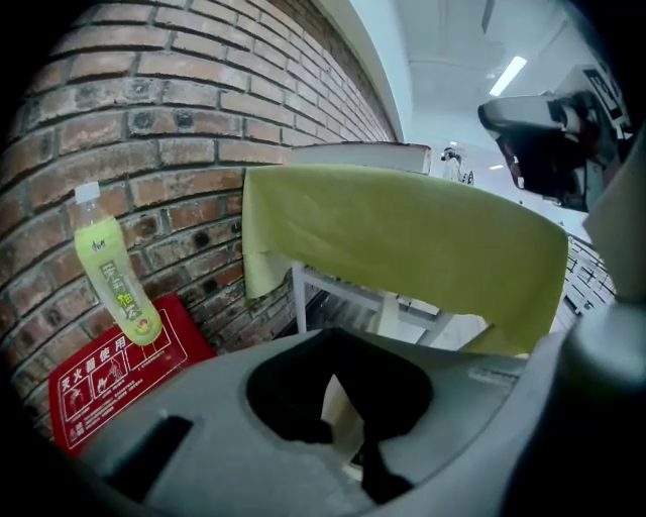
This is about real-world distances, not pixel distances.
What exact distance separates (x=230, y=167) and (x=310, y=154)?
186mm

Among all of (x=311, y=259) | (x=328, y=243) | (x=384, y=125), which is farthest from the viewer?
(x=384, y=125)

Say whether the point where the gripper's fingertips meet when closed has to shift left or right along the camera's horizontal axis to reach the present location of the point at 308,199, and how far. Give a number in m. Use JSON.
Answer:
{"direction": "left", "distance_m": 0.037}

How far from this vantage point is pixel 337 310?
3.010 ft

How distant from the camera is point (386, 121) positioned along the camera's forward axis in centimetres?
117.6

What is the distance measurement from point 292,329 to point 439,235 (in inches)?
28.60

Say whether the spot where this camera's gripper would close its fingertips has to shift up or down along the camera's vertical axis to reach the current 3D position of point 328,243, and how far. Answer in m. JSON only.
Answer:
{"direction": "up", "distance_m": 0.074}

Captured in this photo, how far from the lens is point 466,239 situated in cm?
15.2

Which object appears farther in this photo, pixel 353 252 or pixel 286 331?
pixel 286 331

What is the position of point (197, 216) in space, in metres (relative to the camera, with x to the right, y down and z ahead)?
(-0.258, -0.079, 0.247)

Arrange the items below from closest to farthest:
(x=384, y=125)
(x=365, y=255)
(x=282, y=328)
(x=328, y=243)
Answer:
(x=365, y=255), (x=328, y=243), (x=282, y=328), (x=384, y=125)

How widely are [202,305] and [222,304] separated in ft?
0.192

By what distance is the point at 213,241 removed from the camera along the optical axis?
0.294m

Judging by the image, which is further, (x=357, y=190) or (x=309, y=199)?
(x=309, y=199)

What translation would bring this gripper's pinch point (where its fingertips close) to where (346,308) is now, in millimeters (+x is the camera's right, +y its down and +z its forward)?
(124, 282, 827)

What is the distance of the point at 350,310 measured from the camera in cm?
92.7

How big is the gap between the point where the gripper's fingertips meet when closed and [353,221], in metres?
0.156

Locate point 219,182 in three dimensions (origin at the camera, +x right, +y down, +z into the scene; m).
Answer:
(-0.225, -0.156, 0.265)

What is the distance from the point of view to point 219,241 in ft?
1.009

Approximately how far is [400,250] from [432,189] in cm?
9.2

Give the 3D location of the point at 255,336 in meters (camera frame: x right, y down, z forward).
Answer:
(-0.263, 0.304, 0.504)

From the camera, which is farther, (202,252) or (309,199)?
(202,252)

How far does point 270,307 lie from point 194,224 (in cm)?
38.9

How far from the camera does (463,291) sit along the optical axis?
17.6 centimetres

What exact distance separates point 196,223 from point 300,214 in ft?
0.708

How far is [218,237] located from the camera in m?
0.302

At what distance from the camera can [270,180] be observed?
0.270m
